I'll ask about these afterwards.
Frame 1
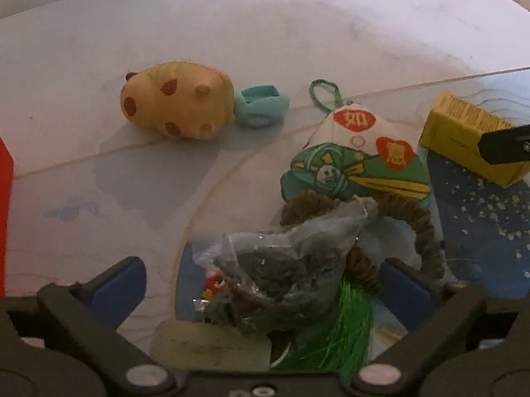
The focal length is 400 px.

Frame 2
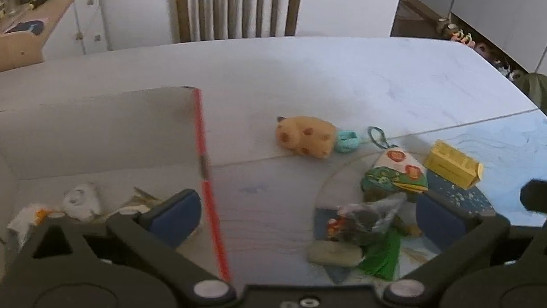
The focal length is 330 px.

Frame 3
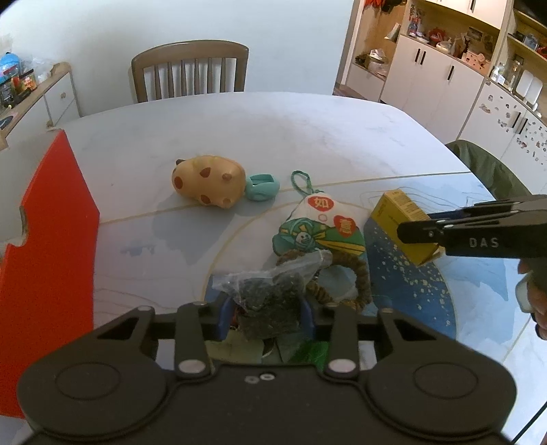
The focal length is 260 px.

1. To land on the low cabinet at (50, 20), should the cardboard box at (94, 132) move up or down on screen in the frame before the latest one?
up
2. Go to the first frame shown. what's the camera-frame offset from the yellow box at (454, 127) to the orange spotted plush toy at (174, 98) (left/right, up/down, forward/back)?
left by 173 mm, up by 14 mm and back by 6 mm
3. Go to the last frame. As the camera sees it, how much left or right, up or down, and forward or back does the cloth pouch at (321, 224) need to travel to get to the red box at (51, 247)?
left by 187 mm, down by 16 mm and back by 79 mm
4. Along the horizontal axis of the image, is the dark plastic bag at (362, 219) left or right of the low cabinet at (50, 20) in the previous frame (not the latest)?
right
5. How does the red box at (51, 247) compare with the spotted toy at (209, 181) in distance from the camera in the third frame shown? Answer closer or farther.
closer
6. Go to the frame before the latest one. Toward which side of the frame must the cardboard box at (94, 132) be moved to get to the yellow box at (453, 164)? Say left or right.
right
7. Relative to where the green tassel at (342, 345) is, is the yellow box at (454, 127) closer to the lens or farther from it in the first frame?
farther
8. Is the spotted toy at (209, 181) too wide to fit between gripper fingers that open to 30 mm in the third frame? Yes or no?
yes
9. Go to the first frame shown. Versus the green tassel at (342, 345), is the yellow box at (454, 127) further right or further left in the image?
right
